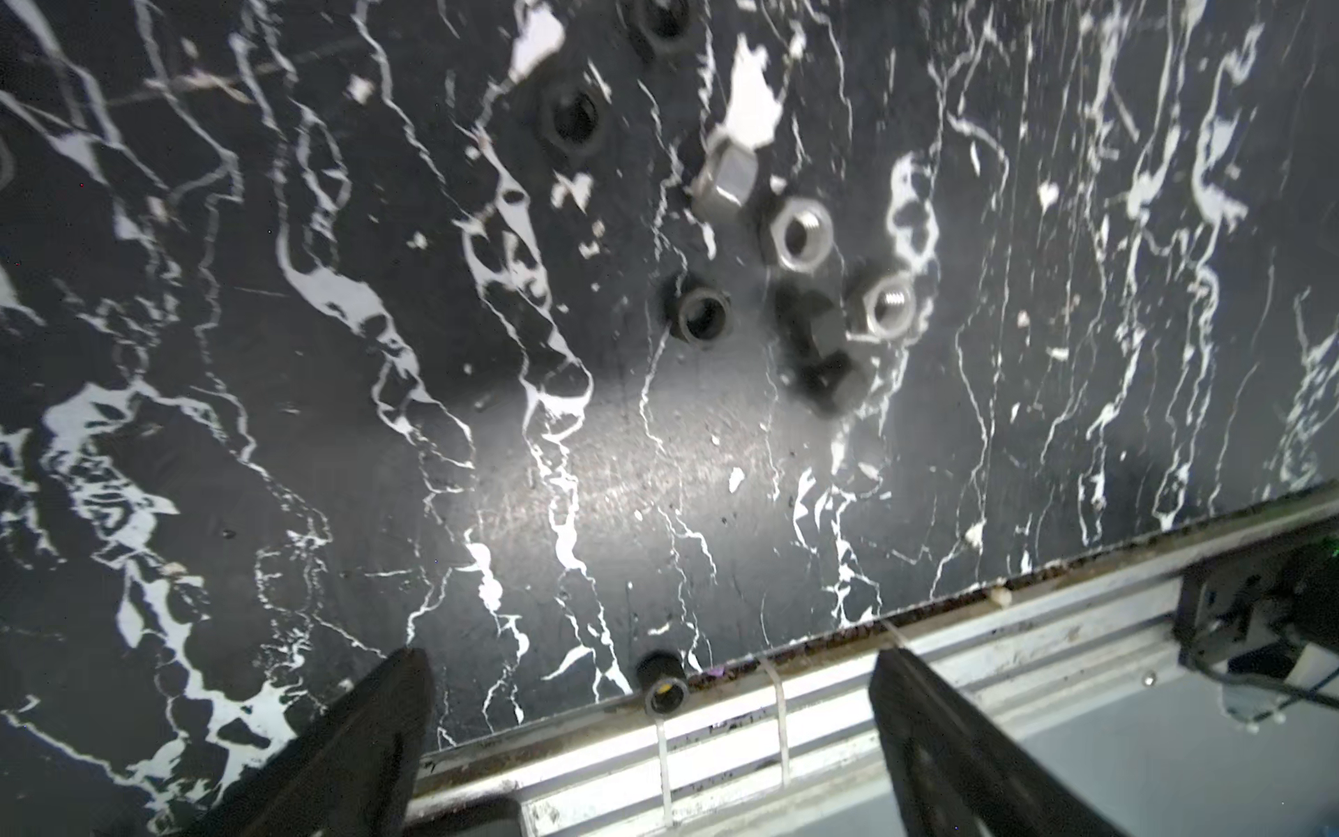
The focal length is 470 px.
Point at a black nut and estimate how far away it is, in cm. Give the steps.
Pixel: (574, 109)
Edge pixels: (573, 80), (573, 161)
Span in the image = 161 − 80 = 81 px
Physical span ≈ 2.7 cm
Distance from the camera = focal length × physical span ÷ span in the image = 470 × 2.7 ÷ 81 = 15.7 cm
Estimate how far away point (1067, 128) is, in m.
0.200
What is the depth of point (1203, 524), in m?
0.286
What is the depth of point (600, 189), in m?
0.162
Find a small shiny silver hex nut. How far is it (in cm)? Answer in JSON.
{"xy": [881, 303], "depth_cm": 19.5}
